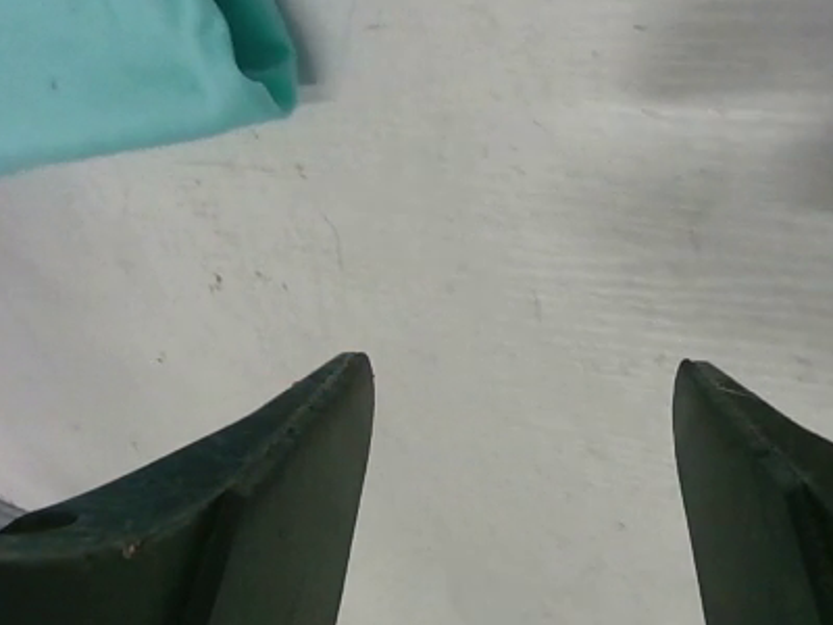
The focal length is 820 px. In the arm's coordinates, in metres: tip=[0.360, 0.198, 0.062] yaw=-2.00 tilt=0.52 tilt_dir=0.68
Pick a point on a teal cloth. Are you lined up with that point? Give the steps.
Teal cloth: pixel (76, 5)
Going straight down, the gripper lands at: (638, 218)
Offset right in the picture ≈ -0.133 m
Offset up in the picture ≈ 0.039 m
Picture right, in the arm's axes = (cos(yaw), sin(yaw)) = (cos(-2.00), sin(-2.00)) = (-0.416, -0.909)
Picture up, in the arm's axes = (-sin(yaw), cos(yaw)) = (0.909, -0.416)
Move = offset right * picture right + offset up * picture up = -0.133 * (-0.416, -0.909) + 0.039 * (0.909, -0.416) = (0.091, 0.105) m
New position = tip + move = (0.360, 0.198) + (0.091, 0.105) = (0.451, 0.303) m
Length of the move = sqrt(0.091^2 + 0.105^2) = 0.139 m
Lined up (within 0.02 m)? 0.139 >= 0.02, so no
